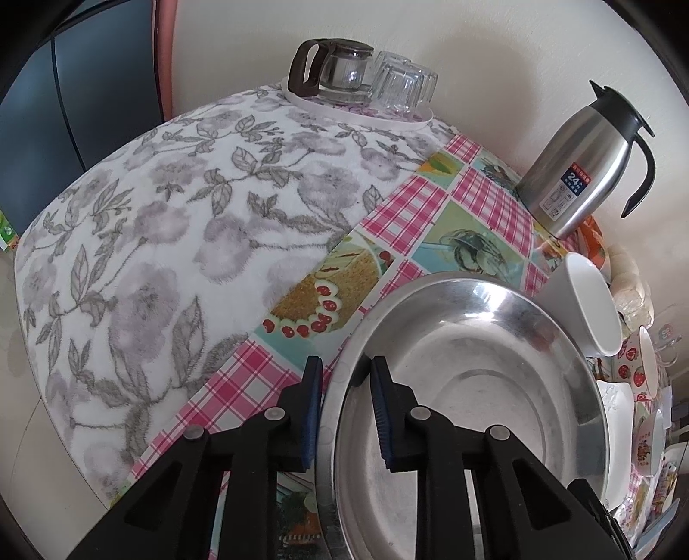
Prompt: Distance of the fuzzy matt floral cloth at (x=150, y=223) from the lens?
[1] 4.2 cm [2] 6.7 cm [3] 10.9 cm [4] 17.7 cm
Response: [4] 17.7 cm

Prompt: When you look at this photo, can you tell me which of the two, the spot at (x=172, y=332) or the spot at (x=303, y=81), is positioned farther away from the camera that took it?
[1] the spot at (x=172, y=332) [2] the spot at (x=303, y=81)
Response: [2] the spot at (x=303, y=81)

Prompt: which is deeper the spot at (x=357, y=79) or the spot at (x=493, y=325)
[1] the spot at (x=357, y=79) [2] the spot at (x=493, y=325)
Response: [1] the spot at (x=357, y=79)

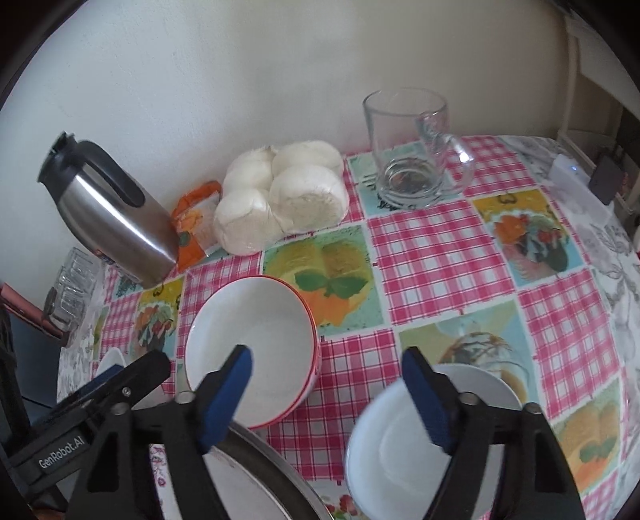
Prompt: Distance of the spot at (x=387, y=168) from the lens?
[1] 33.9 cm [2] 22.3 cm
Response: [2] 22.3 cm

Prompt: When you look at this photo, can you tell me which of the two, the spot at (x=263, y=79) or the spot at (x=195, y=153), is positioned farther away from the camera that took it?
[1] the spot at (x=263, y=79) [2] the spot at (x=195, y=153)
Response: [2] the spot at (x=195, y=153)

Prompt: which is deeper the spot at (x=437, y=159) or the spot at (x=155, y=174)
[1] the spot at (x=155, y=174) [2] the spot at (x=437, y=159)
Response: [1] the spot at (x=155, y=174)

